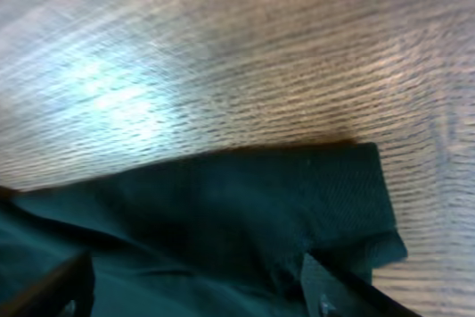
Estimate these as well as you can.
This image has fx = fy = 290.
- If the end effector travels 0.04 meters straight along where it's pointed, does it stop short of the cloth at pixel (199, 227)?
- no
